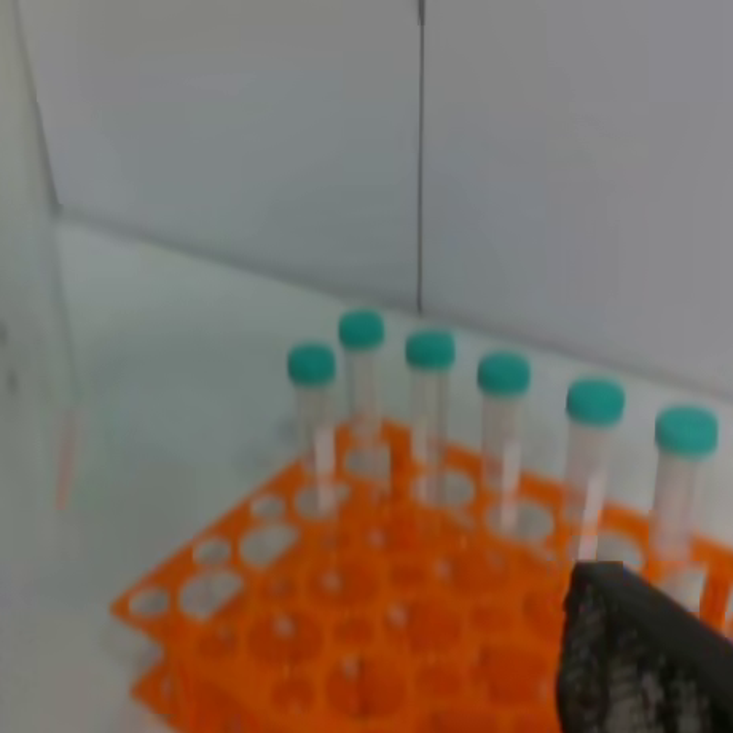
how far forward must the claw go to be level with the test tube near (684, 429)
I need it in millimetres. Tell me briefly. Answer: 223mm more.
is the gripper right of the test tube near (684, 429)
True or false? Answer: False
